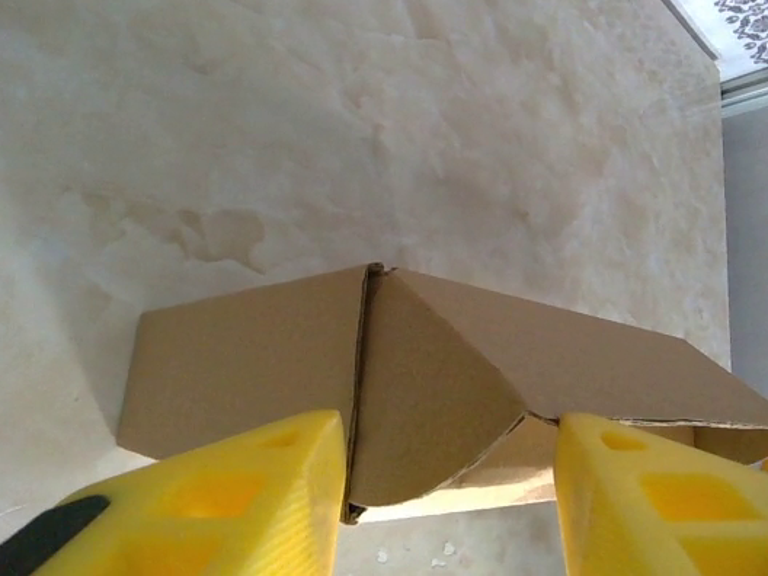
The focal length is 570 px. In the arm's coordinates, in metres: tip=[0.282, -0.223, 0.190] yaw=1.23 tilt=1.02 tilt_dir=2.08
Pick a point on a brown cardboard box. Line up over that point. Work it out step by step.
Brown cardboard box: pixel (451, 378)
Where the gripper would land: (102, 396)
Error right in the image ≈ 0.012 m
Error up in the image ≈ 0.010 m
Image right, in the arm's axes = (cos(yaw), sin(yaw)) = (cos(1.23), sin(1.23)) = (0.334, 0.942)
Image up, in the arm's axes = (-sin(yaw), cos(yaw)) = (-0.942, 0.334)
Move = error right · image right + error up · image up = 0.012 · (0.334, 0.942) + 0.010 · (-0.942, 0.334) = (-0.005, 0.015) m
New position = tip + move = (0.282, -0.223) + (-0.005, 0.015) = (0.277, -0.208) m
Length of the move = √((-0.005)² + 0.015²) = 0.016 m
Lined up before moving (within 0.02 m)? 0.016 < 0.02, so yes
